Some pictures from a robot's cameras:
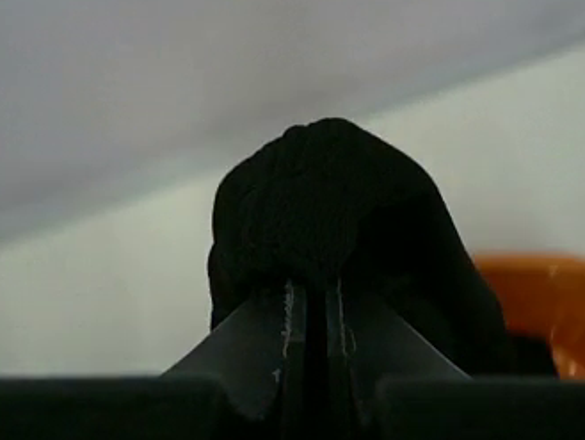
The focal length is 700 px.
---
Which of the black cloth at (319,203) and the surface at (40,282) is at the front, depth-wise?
The black cloth at (319,203).

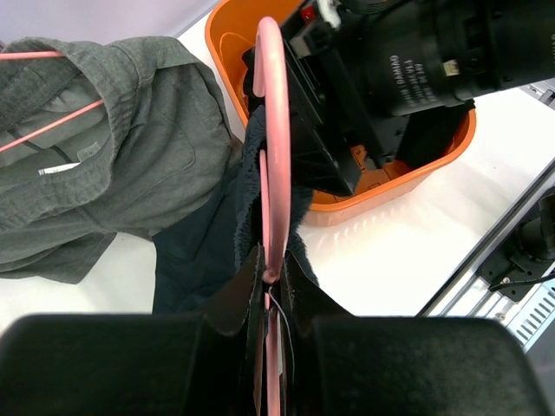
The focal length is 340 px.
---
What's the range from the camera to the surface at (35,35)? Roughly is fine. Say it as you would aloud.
Five hundred fifty-one millimetres.

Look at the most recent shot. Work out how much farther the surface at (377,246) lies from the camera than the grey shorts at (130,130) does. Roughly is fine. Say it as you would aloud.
One hundred eighty-five millimetres.

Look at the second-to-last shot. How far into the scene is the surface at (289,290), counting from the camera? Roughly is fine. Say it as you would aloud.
One hundred thirteen millimetres.

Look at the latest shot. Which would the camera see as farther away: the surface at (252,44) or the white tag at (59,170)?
The surface at (252,44).

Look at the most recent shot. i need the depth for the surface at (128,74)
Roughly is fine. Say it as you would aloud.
Three hundred one millimetres.

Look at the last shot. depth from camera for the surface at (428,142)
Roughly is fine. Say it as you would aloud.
Four hundred eighty-six millimetres.

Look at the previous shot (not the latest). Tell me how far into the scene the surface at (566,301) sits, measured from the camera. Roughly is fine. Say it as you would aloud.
Four hundred twenty-one millimetres.

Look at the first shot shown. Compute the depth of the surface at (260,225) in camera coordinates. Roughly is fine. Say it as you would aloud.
One hundred thirty millimetres.

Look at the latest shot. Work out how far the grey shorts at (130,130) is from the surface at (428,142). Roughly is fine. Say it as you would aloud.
Three hundred ninety-six millimetres.

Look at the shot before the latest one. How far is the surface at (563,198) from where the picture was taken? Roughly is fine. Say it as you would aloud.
Five hundred seventy-one millimetres.

